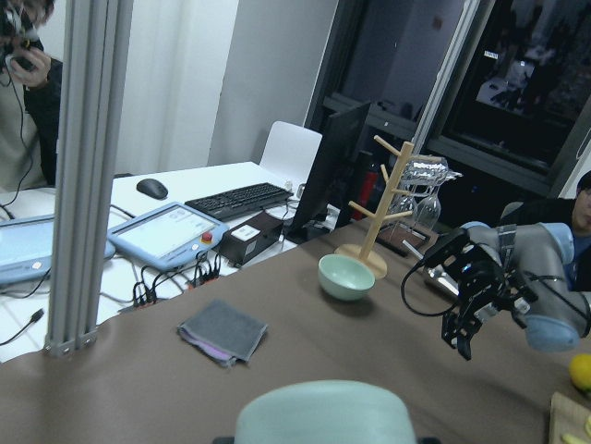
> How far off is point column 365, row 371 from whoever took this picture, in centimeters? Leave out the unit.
78.8
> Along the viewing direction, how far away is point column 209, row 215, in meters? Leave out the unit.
1.331
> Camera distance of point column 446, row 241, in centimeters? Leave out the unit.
71.7
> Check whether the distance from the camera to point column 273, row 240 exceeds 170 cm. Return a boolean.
false
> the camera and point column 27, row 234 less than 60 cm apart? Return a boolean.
false
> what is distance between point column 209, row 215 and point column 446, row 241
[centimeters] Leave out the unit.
80.6
